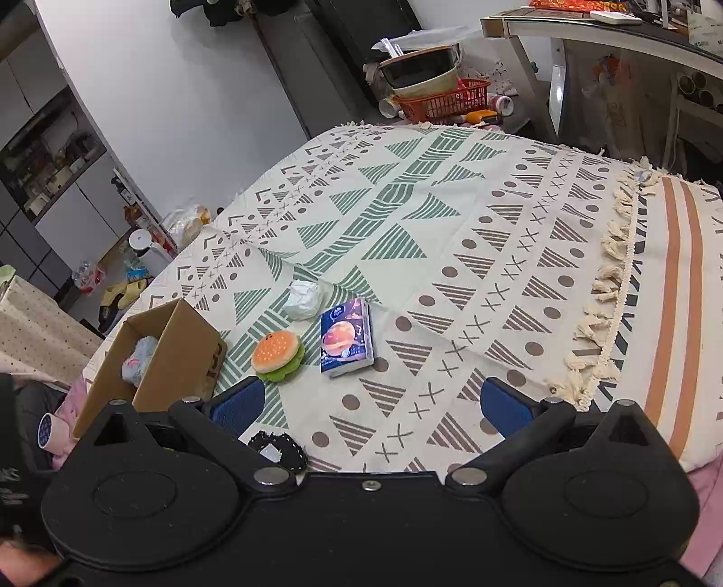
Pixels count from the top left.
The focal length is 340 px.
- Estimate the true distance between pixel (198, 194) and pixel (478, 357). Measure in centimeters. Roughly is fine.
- 157 cm
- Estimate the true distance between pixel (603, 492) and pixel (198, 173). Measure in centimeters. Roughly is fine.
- 171 cm
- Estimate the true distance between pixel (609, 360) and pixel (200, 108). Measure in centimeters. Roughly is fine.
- 171 cm
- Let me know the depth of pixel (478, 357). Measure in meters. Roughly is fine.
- 0.28 m
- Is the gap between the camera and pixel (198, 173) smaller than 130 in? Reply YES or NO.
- YES
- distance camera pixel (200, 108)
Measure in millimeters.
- 1254 mm
